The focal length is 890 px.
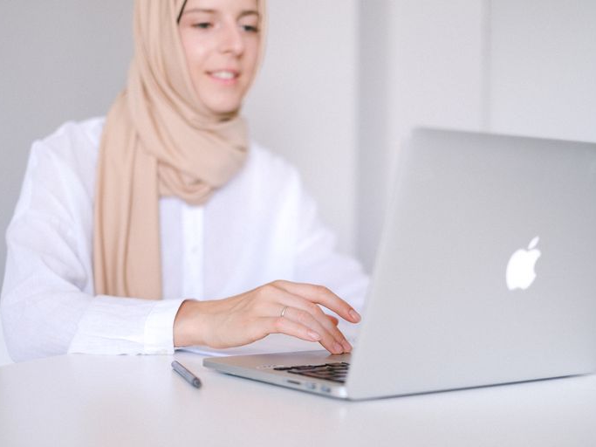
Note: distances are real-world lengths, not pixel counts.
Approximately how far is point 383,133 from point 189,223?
1343 mm

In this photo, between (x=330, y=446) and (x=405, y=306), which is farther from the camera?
(x=405, y=306)

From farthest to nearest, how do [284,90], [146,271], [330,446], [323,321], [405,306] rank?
[284,90], [146,271], [323,321], [405,306], [330,446]

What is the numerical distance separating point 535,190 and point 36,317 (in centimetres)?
95

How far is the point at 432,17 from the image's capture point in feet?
11.2

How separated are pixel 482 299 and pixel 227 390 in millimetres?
276

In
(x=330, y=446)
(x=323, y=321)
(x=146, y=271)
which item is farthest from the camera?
(x=146, y=271)

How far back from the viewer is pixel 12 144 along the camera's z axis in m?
2.94

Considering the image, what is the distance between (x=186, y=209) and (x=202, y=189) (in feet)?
0.27

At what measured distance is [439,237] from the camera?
794 millimetres

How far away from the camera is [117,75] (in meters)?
3.17

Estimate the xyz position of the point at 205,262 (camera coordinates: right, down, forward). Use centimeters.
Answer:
(-24, 10, 231)

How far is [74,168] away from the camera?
6.72 feet

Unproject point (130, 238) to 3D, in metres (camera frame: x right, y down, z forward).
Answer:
(-0.41, 0.04, 2.16)

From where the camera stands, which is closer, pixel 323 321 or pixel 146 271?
pixel 323 321

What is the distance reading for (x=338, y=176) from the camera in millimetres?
3410

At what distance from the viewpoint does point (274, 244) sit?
239cm

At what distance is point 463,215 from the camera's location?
803 millimetres

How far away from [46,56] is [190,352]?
6.59ft

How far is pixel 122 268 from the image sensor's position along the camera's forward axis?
2127mm

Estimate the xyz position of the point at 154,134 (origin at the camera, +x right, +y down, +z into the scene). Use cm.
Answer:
(-36, -22, 220)

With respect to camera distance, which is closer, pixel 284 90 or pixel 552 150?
pixel 552 150

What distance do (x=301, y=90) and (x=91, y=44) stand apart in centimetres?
81
